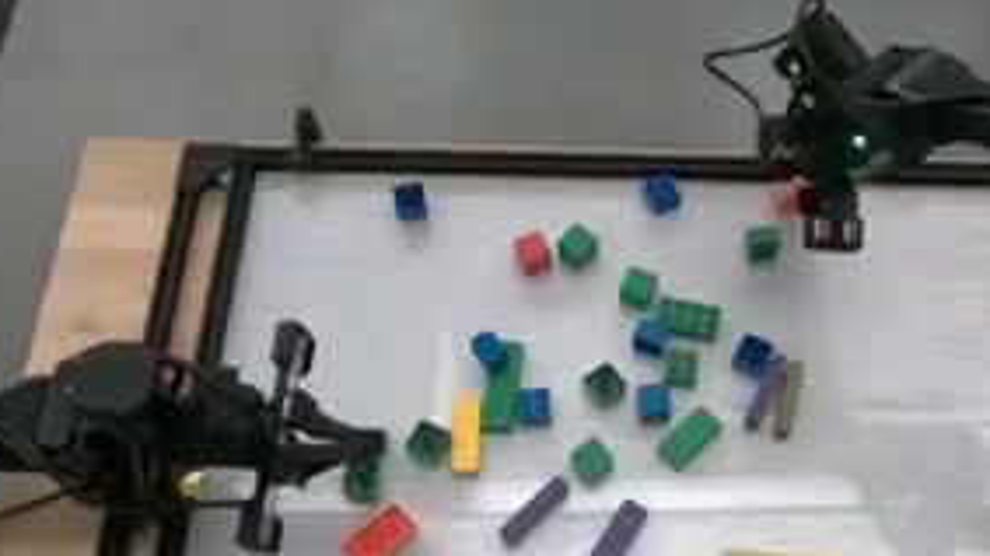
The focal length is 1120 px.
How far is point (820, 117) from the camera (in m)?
1.013
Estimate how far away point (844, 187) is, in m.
1.053
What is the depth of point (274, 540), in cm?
89.0
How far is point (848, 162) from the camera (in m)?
0.991
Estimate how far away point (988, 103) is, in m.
0.825
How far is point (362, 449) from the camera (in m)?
0.878
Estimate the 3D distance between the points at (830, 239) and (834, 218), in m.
0.020
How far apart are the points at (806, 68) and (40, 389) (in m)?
0.673
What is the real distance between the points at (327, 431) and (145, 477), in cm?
17.7
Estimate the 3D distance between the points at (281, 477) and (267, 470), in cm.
1.6
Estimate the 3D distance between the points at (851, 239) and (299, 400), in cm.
51.3
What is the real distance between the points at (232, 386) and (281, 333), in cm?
7.6
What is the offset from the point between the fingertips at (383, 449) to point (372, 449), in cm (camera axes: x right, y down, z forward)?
-0.7, -0.1, -0.7
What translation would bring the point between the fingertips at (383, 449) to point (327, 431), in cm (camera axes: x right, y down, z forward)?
-4.2, -1.5, -1.0
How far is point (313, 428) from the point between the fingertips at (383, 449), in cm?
5.7
